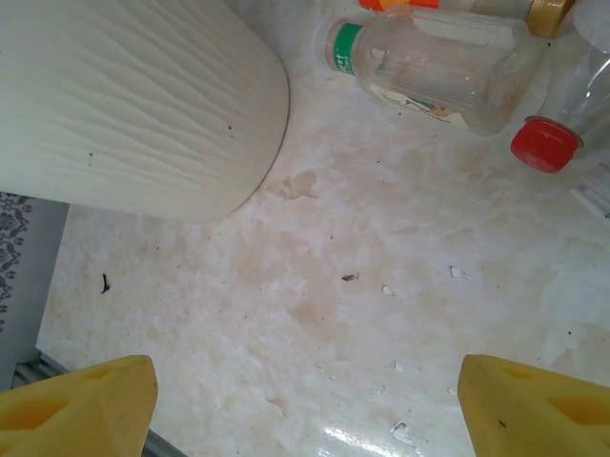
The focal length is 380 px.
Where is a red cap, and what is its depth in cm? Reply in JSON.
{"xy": [545, 145], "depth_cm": 19.6}
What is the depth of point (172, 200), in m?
0.332
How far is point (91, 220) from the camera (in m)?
0.592
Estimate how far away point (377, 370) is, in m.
0.271
